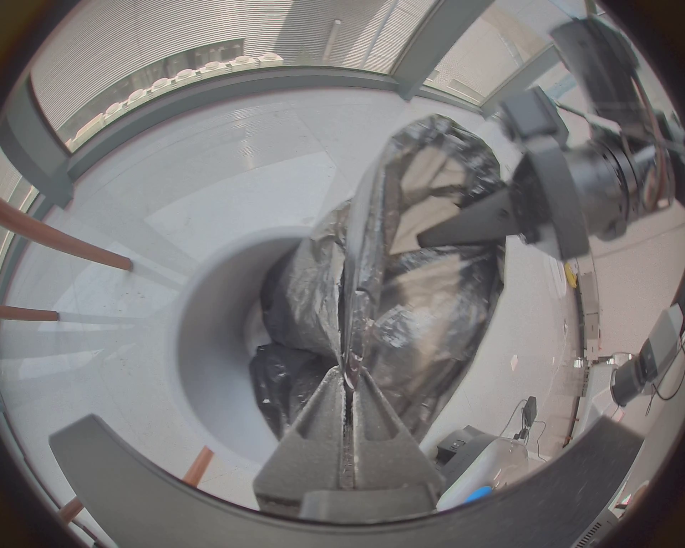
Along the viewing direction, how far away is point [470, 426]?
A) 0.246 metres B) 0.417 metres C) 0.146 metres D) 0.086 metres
B
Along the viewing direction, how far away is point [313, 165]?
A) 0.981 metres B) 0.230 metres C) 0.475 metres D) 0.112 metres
C
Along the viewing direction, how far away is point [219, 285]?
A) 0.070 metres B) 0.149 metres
B
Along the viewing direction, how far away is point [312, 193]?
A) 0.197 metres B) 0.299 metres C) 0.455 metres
C
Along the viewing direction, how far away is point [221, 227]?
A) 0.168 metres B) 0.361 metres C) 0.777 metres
B
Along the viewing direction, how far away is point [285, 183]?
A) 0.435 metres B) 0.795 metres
A
